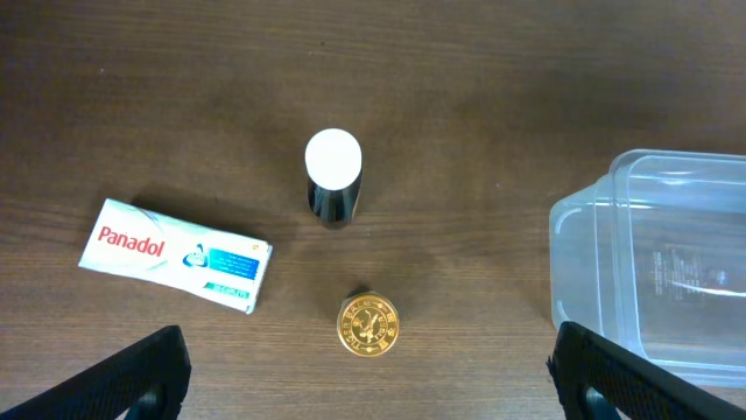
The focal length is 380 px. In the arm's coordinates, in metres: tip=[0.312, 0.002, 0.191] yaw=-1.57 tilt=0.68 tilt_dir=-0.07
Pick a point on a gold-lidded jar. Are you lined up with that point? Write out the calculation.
Gold-lidded jar: pixel (367, 323)
Going straight down, the gripper lands at: (358, 314)
Offset right in the picture ≈ 0.007 m
Offset up in the picture ≈ -0.006 m
Picture right, in the arm's axes = (cos(yaw), sin(yaw)) = (cos(-1.57), sin(-1.57)) = (0.001, -1.000)
Picture up, in the arm's axes = (-sin(yaw), cos(yaw)) = (1.000, 0.001)
Move = offset right × picture right + offset up × picture up = 0.007 × (0.001, -1.000) + (-0.006) × (1.000, 0.001) = (-0.006, -0.007) m
New position = tip + move = (0.312, 0.002) + (-0.006, -0.007) = (0.306, -0.005) m
Length of the move = √((-0.006)² + (-0.007)²) = 0.009 m
Lined up (within 0.02 m)? 0.009 < 0.02, so yes
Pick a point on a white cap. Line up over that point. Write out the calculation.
White cap: pixel (335, 175)
Going straight down, the gripper lands at: (358, 314)
Offset right in the picture ≈ -0.015 m
Offset up in the picture ≈ 0.074 m
Picture right, in the arm's axes = (cos(yaw), sin(yaw)) = (cos(-1.57), sin(-1.57)) = (0.001, -1.000)
Picture up, in the arm's axes = (-sin(yaw), cos(yaw)) = (1.000, 0.001)
Move = offset right × picture right + offset up × picture up = -0.015 × (0.001, -1.000) + 0.074 × (1.000, 0.001) = (0.074, 0.015) m
New position = tip + move = (0.312, 0.002) + (0.074, 0.015) = (0.386, 0.017) m
Length of the move = √(0.074² + 0.015²) = 0.076 m
Lined up to begin with (within 0.02 m)? 0.076 ≥ 0.02, so no
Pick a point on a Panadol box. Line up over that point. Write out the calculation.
Panadol box: pixel (175, 253)
Going straight down, the gripper lands at: (358, 314)
Offset right in the picture ≈ -0.126 m
Offset up in the picture ≈ 0.038 m
Picture right, in the arm's axes = (cos(yaw), sin(yaw)) = (cos(-1.57), sin(-1.57)) = (0.001, -1.000)
Picture up, in the arm's axes = (-sin(yaw), cos(yaw)) = (1.000, 0.001)
Move = offset right × picture right + offset up × picture up = -0.126 × (0.001, -1.000) + 0.038 × (1.000, 0.001) = (0.038, 0.126) m
New position = tip + move = (0.312, 0.002) + (0.038, 0.126) = (0.350, 0.128) m
Length of the move = √(0.038² + 0.126²) = 0.132 m
Lined up to begin with (within 0.02 m)? 0.132 ≥ 0.02, so no
